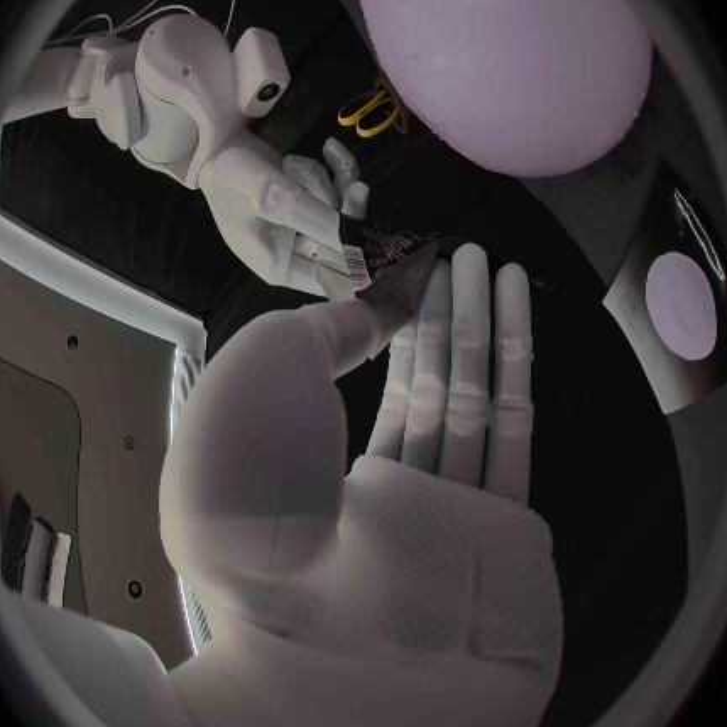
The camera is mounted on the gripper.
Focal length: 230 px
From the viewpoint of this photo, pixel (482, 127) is 7.2 centimetres away.
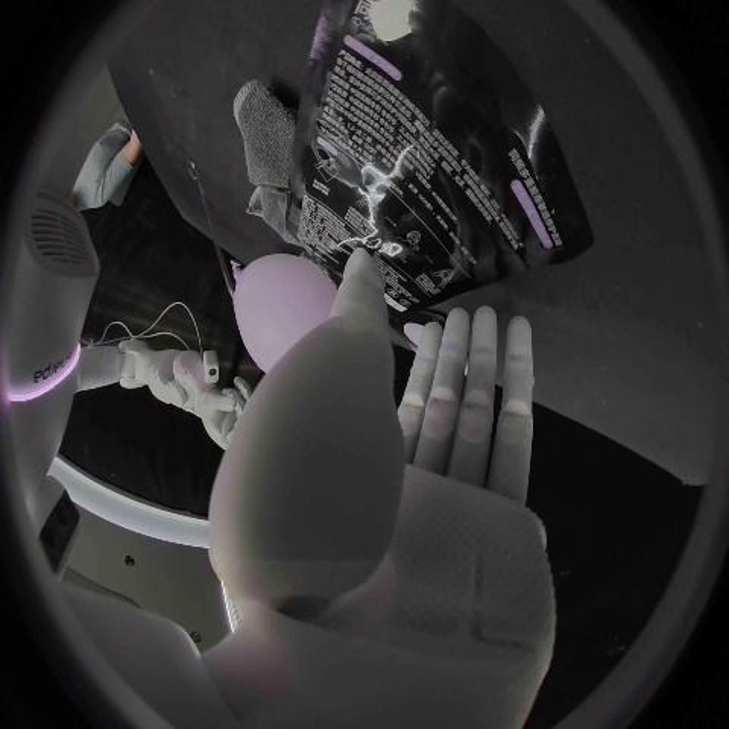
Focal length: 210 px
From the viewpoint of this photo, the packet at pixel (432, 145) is 6.6 centimetres away.
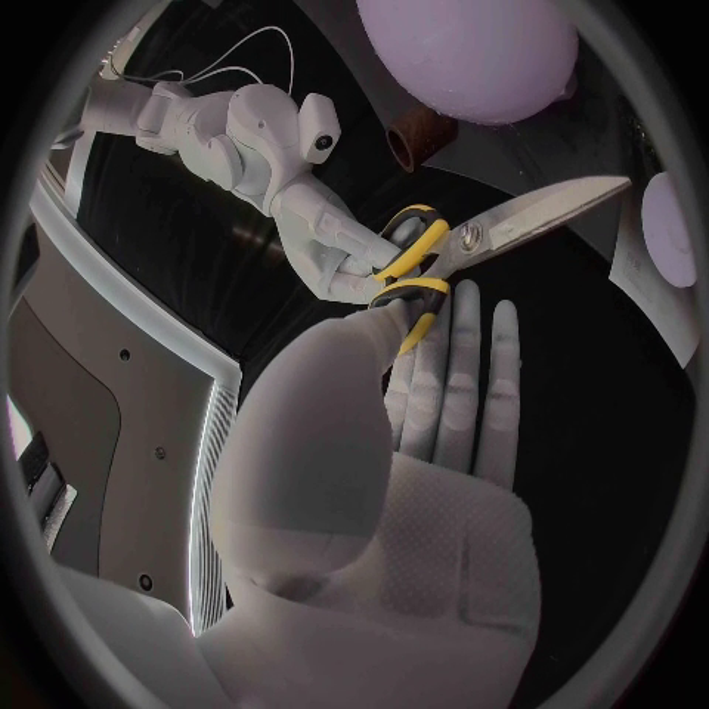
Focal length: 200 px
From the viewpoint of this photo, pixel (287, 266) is 114.9 centimetres away.
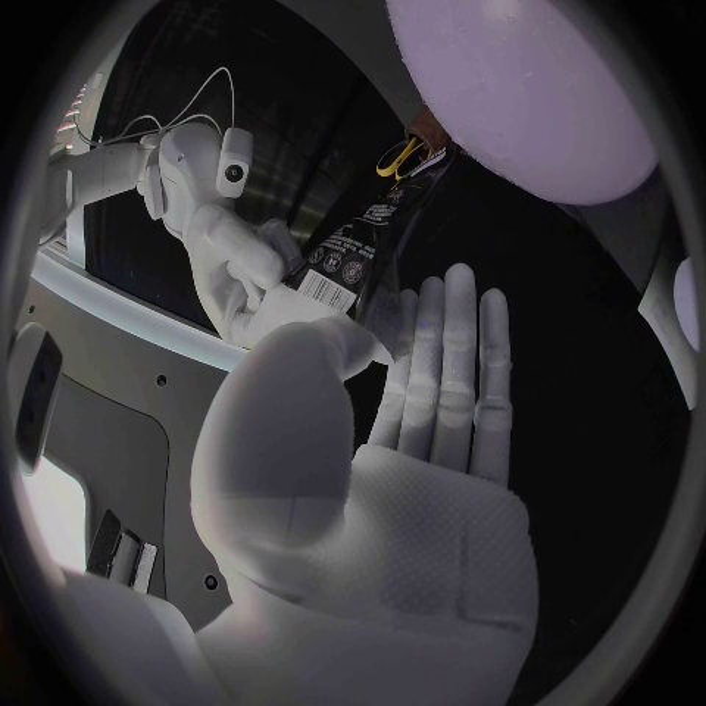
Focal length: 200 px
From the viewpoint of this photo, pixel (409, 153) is 24.6 centimetres away.
